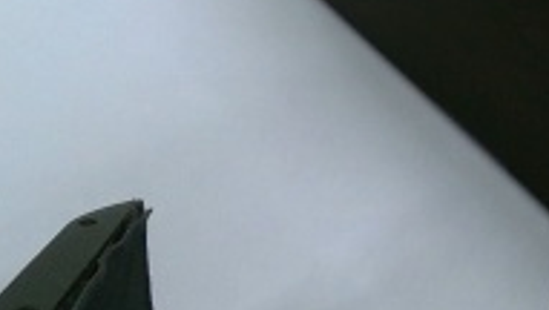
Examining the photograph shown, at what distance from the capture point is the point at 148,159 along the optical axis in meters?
0.17

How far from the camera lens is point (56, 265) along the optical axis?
0.08 metres

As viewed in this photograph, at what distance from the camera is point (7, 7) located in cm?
21.0

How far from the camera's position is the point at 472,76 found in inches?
6.62

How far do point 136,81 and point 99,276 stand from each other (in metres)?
0.12

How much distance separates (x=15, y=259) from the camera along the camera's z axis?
0.514 ft

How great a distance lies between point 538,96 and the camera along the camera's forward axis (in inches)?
5.98

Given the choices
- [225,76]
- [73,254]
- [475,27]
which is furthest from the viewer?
[225,76]

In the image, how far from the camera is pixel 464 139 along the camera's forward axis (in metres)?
0.18

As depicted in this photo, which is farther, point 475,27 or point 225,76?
point 225,76

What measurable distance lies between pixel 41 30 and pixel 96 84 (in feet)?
0.10

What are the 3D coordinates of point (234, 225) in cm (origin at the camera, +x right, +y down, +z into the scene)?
(-1.0, 1.9, 16.4)

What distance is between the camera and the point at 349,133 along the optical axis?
182mm

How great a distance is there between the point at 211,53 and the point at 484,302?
0.362ft

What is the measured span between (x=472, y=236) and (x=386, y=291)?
0.03 m

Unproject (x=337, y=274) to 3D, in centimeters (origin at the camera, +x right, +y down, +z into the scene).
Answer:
(1.6, 3.0, 15.6)

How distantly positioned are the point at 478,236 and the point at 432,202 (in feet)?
0.05

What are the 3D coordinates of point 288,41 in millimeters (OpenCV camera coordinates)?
(5, -36, 203)

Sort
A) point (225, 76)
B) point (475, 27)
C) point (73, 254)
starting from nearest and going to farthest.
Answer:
point (73, 254), point (475, 27), point (225, 76)

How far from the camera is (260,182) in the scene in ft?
0.56

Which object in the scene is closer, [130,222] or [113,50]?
[130,222]

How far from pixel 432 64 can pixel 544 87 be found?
3.8cm
